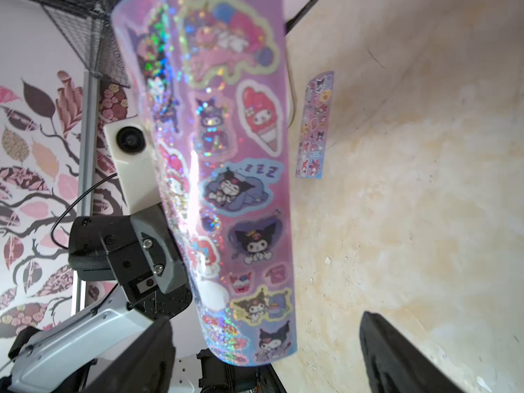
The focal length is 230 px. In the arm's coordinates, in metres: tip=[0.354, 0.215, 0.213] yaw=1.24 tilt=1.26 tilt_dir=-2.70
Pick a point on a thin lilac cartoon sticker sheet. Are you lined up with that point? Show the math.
Thin lilac cartoon sticker sheet: at (201, 47)
Spot straight below the gripper: (507, 303)
Error right in the image ≈ 0.038 m, ignoring height (the point only appears left of the landing spot because of the viewpoint)
Error up in the image ≈ 0.081 m
Image right, in the arm's axes = (cos(yaw), sin(yaw)) = (cos(1.24), sin(1.24)) = (0.325, 0.946)
Image up, in the arm's axes = (-sin(yaw), cos(yaw)) = (-0.946, 0.325)
Move = error right × image right + error up × image up = 0.038 × (0.325, 0.946) + 0.081 × (-0.946, 0.325) = (-0.064, 0.062) m
Target = tip + move = (0.354, 0.215) + (-0.064, 0.062) = (0.290, 0.277) m
Distance to move = √((-0.064)² + 0.062²) = 0.089 m
Lined up (within 0.02 m)? 0.089 ≥ 0.02, so no
